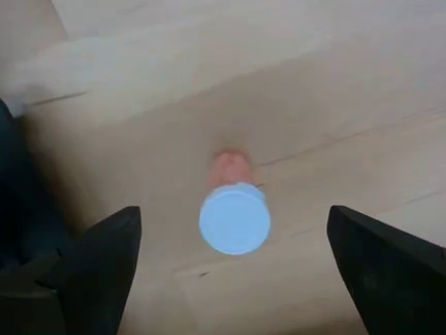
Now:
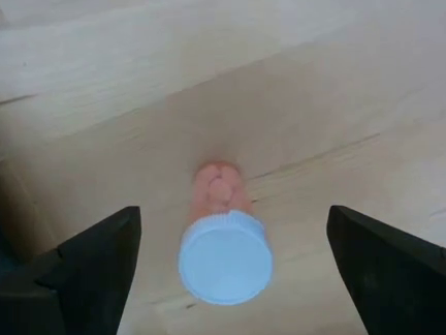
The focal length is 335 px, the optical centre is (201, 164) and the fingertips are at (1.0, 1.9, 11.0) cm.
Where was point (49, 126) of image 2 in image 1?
[92, 118]
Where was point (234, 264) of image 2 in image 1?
[241, 222]
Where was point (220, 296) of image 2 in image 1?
[229, 247]
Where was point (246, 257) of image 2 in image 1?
[250, 217]
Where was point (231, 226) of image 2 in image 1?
[240, 192]
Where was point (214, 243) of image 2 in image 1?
[227, 205]
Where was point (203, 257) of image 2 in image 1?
[218, 216]
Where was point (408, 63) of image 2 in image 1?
[393, 72]
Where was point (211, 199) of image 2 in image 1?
[224, 180]
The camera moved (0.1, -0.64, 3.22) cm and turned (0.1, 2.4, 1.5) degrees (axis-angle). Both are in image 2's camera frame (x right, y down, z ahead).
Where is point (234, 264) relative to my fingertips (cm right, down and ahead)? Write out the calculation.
In image 1: (241, 222)
Lens distortion: small
Corrected for the turn = (241, 222) rotated by (-0.1, -2.4, -1.5) degrees = (228, 221)
Shift in y = 221 - 264 = -43 px
Pixels from centre = 221 - 164 = 57 px
Depth = (focal length * move down - pixels from centre * move ahead) / shift = (335 * (-0.64) - 57 * 3.22) / (-43) = (-214.4 - 183.54) / (-43) = -397.94 / (-43) = 9.3 cm
Right of the camera = (x - centre x) * depth / focal length = (234 - 201) * 9.3 / 335 = 0.9 cm
Down from the camera = (y - centre y) * depth / focal length = (264 - 164) * 9.3 / 335 = 2.8 cm
From the fingertips = (right, down, depth) - fingertips = (0.9, 2.8, 9.3) - (1.0, 1.9, 11.0) = (-0.1, 0.9, -1.7) cm
If I closed now, would that point be between the fingertips? yes
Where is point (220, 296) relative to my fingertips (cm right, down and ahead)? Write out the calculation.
In image 1: (229, 247)
Lens distortion: small
Corrected for the turn = (229, 247) rotated by (-0.1, -2.4, -1.5) degrees = (217, 247)
Shift in y = 247 - 296 = -49 px
Pixels from centre = 247 - 164 = 83 px
Depth = (focal length * move down - pixels from centre * move ahead) / shift = (335 * (-0.64) - 83 * 3.22) / (-49) = (-214.4 - 267.26) / (-49) = -481.66 / (-49) = 9.8 cm
Right of the camera = (x - centre x) * depth / focal length = (220 - 201) * 9.8 / 335 = 0.6 cm
Down from the camera = (y - centre y) * depth / focal length = (296 - 164) * 9.8 / 335 = 3.9 cm
From the fingertips = (right, down, depth) - fingertips = (0.6, 3.9, 9.8) - (1.0, 1.9, 11.0) = (-0.4, 2.0, -1.2) cm
If I closed now, would that point be between the fingertips? maybe
